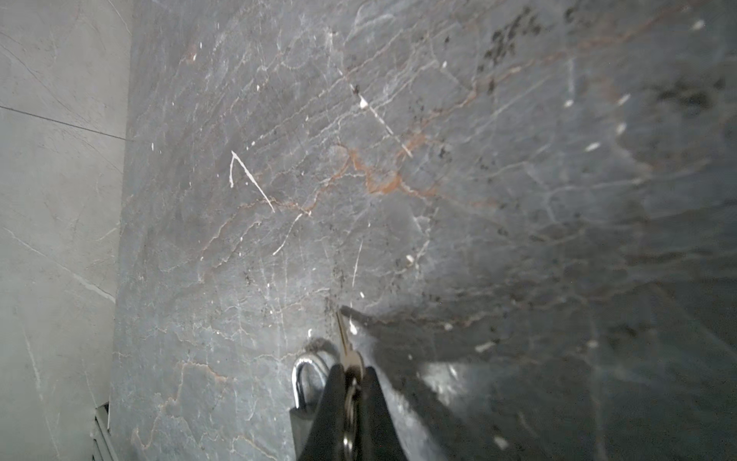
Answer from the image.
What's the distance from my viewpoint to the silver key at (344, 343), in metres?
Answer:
0.114 m
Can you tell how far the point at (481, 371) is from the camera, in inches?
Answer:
3.2 in
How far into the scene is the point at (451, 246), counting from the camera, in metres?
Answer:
0.090 m
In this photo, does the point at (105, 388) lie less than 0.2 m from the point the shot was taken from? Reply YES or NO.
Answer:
NO
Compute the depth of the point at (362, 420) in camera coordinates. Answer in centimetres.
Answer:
6.7 cm
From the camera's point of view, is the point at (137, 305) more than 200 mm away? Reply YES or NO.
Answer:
YES
